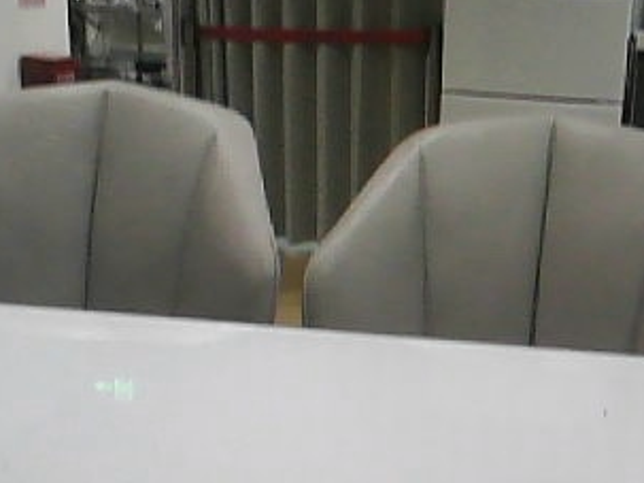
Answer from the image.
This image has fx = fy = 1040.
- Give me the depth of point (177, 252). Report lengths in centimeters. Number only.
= 122
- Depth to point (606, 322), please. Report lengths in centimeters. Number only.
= 112
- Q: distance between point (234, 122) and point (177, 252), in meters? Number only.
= 0.17
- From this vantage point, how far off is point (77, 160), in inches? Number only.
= 51
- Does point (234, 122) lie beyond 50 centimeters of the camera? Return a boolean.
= True
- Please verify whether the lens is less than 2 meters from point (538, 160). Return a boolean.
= True
